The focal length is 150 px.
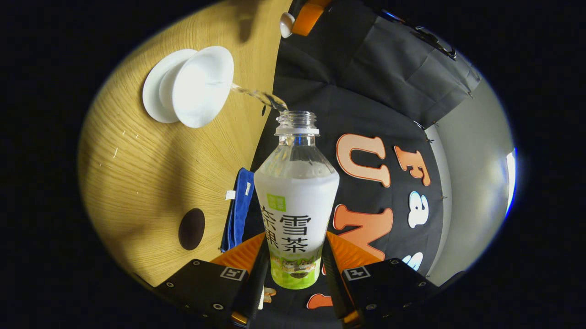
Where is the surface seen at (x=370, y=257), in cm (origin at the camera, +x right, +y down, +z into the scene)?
(5.7, 7.6, 7.9)

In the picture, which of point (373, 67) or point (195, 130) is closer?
point (195, 130)

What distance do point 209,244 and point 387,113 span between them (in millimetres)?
1321

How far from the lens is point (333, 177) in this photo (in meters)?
0.09

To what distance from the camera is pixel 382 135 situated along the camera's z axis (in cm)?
79.3

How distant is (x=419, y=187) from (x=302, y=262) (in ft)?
3.50

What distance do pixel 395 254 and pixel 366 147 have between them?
70.8 cm

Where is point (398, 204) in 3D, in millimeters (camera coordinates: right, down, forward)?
(573, 224, 638)

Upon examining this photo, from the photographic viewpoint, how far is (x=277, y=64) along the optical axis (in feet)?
2.05

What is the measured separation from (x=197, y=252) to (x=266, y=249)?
0.846ft

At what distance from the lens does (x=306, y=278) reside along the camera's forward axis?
10.7 centimetres

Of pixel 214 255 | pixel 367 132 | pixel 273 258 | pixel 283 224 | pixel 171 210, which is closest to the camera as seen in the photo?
pixel 283 224

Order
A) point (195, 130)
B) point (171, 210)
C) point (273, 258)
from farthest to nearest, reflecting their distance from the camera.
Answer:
point (195, 130) > point (171, 210) > point (273, 258)

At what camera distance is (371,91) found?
2.583 ft

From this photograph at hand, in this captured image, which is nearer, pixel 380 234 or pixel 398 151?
pixel 380 234

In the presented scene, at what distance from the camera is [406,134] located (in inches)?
34.84

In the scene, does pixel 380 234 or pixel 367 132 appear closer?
pixel 380 234

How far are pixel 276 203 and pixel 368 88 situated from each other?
42.10 inches

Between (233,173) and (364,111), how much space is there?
2.888 ft

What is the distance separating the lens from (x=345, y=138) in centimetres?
71.2

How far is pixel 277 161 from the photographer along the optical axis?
0.295 ft

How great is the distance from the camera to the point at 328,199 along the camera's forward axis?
89 mm

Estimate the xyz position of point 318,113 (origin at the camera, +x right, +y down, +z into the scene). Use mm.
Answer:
(130, -336, 735)
